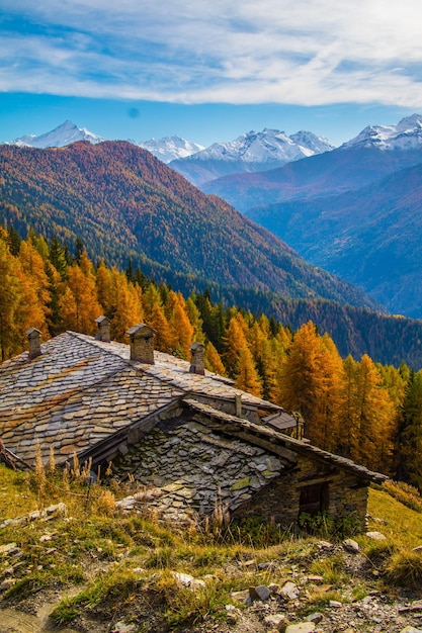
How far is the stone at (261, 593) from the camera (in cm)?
609.4
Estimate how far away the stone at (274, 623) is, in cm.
560.5
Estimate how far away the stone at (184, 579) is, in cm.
632.0
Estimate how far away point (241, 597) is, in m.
6.08
